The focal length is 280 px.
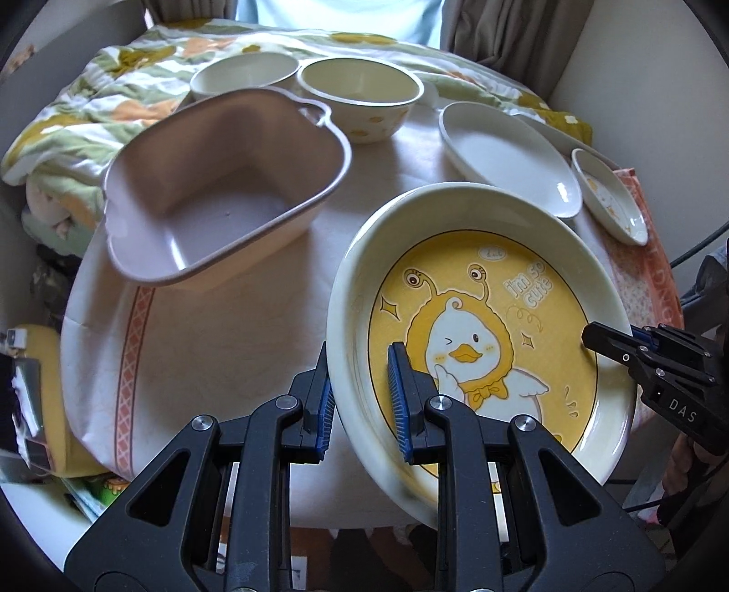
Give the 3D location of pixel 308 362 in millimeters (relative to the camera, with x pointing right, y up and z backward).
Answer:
(-32, -46, -151)

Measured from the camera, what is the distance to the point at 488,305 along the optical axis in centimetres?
14.7

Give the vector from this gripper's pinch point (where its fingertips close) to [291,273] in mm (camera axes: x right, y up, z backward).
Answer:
(-46, 39, -41)

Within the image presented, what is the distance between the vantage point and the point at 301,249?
0.18 meters

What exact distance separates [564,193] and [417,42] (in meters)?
1.36

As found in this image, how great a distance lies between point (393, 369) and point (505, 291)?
95mm

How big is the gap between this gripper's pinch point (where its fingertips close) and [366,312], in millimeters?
20

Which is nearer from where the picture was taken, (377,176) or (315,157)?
(315,157)

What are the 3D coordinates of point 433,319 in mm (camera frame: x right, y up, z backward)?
(34, -20, -138)

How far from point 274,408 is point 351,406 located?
0.96 inches

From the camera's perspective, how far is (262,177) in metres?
0.20

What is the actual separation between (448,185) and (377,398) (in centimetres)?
11.5

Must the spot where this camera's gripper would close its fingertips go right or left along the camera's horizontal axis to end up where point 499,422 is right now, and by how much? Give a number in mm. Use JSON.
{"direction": "right", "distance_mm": 41}

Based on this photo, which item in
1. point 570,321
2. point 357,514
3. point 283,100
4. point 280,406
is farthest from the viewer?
point 283,100

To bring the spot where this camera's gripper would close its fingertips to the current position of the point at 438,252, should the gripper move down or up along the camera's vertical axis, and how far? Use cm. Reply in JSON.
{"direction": "up", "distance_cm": 5.0}

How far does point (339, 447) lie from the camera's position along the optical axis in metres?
0.13

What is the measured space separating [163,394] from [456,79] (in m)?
0.79

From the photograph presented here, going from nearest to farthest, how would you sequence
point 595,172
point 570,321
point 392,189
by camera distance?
point 570,321, point 392,189, point 595,172

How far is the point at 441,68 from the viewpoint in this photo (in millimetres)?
728

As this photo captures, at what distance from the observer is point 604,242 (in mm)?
252

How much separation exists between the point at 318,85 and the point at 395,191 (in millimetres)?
131

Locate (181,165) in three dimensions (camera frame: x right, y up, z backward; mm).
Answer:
(-145, 90, -174)

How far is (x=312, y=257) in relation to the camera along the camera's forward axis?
179 millimetres

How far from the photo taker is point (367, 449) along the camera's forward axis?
3.01 inches

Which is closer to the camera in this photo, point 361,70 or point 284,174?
point 284,174

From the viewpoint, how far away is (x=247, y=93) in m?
0.17

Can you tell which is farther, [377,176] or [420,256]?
[377,176]
